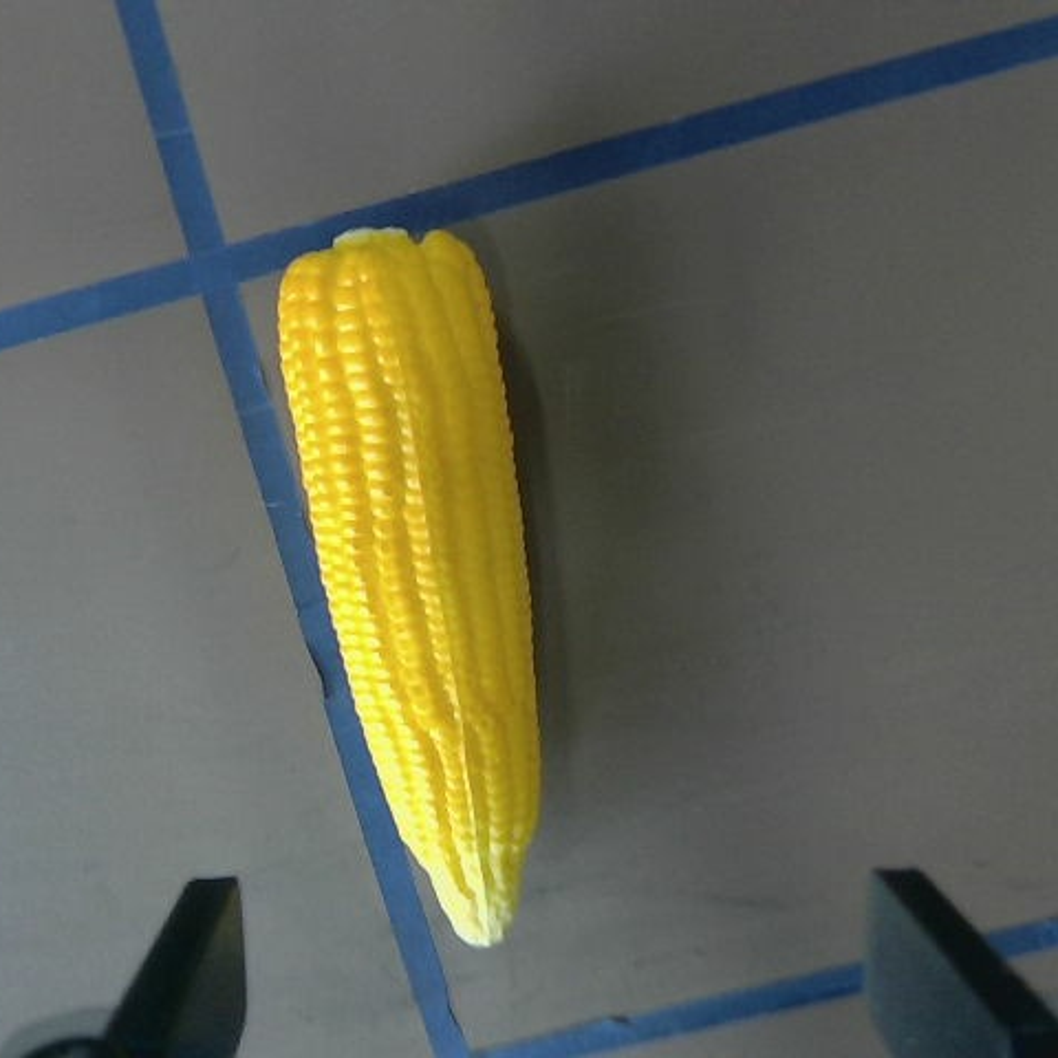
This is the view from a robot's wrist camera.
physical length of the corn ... 18 centimeters.
